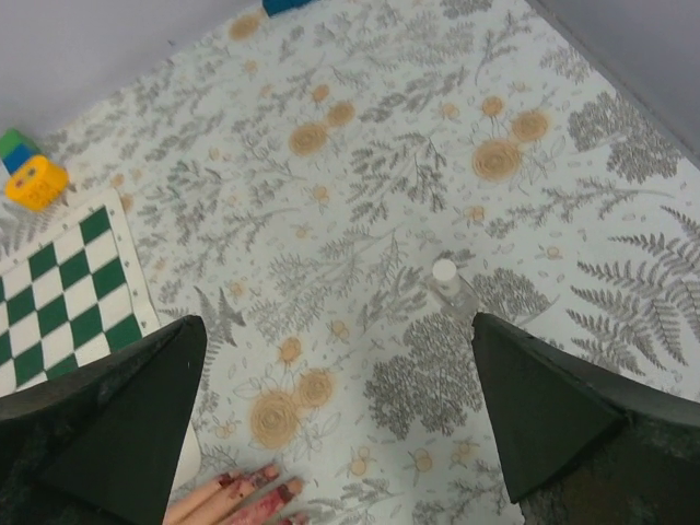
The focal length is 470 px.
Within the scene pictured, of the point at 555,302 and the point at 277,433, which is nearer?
the point at 555,302

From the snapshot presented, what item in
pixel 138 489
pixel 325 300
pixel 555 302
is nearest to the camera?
pixel 138 489

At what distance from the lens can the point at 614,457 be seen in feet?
0.241

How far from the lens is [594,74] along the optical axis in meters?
0.400

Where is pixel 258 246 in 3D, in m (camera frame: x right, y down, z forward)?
(-0.085, -0.015, 0.439)

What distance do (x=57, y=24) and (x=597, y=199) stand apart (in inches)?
22.99

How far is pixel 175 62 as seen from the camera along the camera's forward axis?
1.897 feet

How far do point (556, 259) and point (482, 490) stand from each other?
0.563 feet

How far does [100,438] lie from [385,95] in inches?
16.91

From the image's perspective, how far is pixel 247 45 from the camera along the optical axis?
54.8 centimetres

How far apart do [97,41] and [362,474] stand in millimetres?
560

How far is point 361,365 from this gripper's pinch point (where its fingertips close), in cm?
22.8

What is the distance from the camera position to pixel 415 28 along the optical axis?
47.9cm

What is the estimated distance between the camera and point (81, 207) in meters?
0.532

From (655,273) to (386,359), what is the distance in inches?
7.82

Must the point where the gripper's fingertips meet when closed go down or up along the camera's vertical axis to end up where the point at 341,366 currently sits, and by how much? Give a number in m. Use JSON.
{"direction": "down", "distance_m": 0.062}

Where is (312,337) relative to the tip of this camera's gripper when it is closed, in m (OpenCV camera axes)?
(-0.027, 0.042, 0.240)

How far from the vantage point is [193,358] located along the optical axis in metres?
0.136

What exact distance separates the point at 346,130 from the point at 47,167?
352 mm

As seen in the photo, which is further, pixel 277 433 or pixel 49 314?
pixel 49 314

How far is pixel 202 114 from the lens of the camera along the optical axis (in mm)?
528

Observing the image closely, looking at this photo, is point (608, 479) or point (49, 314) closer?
point (608, 479)

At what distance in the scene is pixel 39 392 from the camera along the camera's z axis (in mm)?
85

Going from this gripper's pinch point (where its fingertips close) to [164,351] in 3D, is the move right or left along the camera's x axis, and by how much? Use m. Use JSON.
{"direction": "left", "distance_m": 0.042}

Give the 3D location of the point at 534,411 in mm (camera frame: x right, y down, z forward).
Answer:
(40, 33, 103)

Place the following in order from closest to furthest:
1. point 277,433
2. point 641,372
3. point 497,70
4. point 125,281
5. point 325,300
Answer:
point 641,372 → point 277,433 → point 325,300 → point 497,70 → point 125,281

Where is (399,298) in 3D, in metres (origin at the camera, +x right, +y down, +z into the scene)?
(0.039, 0.028, 0.379)
